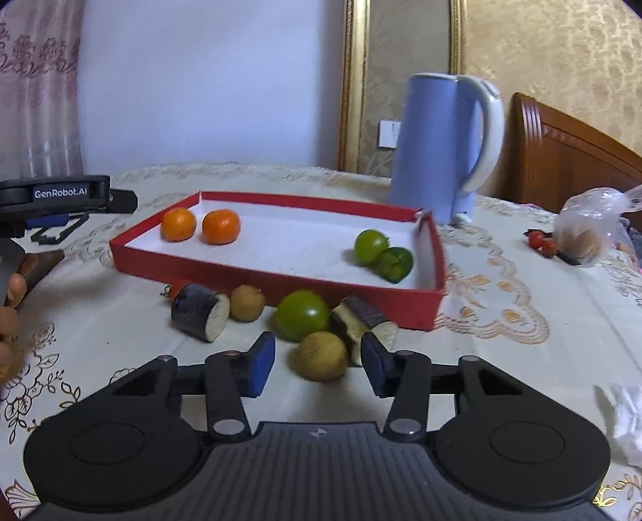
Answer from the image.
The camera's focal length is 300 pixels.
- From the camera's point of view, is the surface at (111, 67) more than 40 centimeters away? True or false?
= True
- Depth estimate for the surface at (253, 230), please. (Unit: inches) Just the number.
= 14.4
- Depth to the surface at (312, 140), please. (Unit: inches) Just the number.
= 40.1
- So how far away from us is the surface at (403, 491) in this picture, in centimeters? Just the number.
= 3.8
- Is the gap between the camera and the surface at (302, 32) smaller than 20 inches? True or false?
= False
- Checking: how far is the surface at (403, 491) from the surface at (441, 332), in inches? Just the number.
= 7.6
